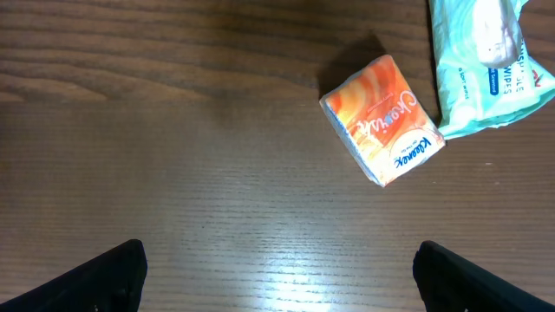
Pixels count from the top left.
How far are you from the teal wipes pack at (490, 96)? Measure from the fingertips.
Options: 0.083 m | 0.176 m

0.176 m

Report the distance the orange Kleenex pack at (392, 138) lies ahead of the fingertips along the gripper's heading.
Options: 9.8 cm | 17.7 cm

9.8 cm

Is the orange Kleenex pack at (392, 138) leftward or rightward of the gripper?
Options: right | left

right

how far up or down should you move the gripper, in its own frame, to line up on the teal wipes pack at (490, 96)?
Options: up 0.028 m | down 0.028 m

up 0.028 m

